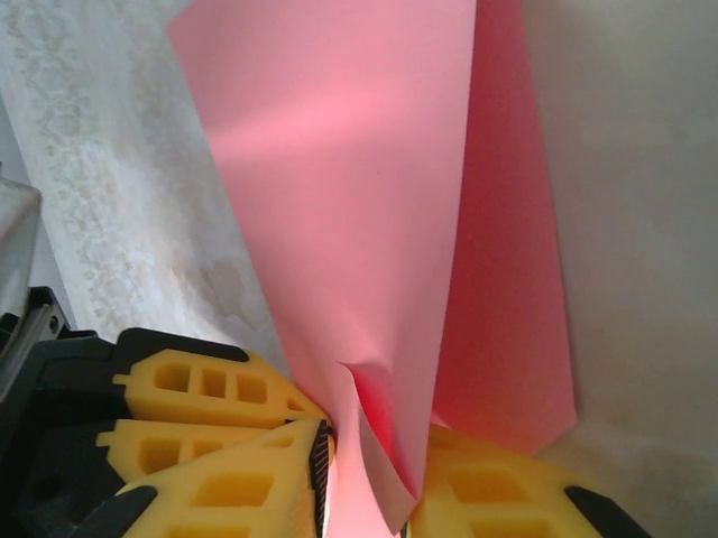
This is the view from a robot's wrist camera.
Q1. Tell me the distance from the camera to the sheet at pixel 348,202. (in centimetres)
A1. about 10.2 centimetres

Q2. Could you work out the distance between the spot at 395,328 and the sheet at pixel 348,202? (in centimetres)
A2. about 3.1 centimetres

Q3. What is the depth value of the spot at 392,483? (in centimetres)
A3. about 7.5 centimetres

